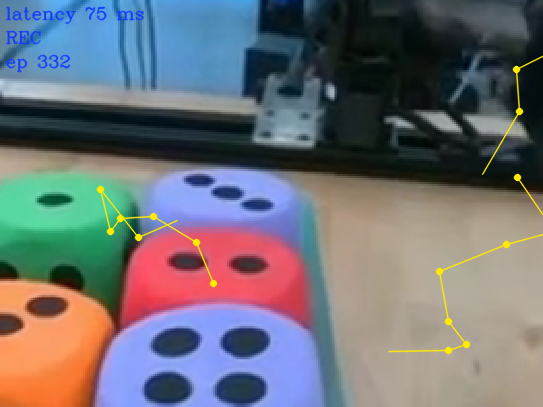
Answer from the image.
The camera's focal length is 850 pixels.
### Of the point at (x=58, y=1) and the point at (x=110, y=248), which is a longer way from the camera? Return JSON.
{"value": "point at (x=58, y=1)"}

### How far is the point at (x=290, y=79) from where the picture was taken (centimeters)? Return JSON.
{"value_cm": 83}

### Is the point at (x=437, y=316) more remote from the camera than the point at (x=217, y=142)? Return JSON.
{"value": false}

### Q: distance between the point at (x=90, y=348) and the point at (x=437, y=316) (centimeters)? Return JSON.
{"value_cm": 26}

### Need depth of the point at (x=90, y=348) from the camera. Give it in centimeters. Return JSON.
{"value_cm": 31}

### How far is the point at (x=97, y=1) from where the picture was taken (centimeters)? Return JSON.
{"value_cm": 468}

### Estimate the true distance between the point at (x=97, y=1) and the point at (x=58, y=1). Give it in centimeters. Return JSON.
{"value_cm": 34}

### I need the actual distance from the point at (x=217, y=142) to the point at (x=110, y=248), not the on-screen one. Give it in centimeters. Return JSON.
{"value_cm": 31}

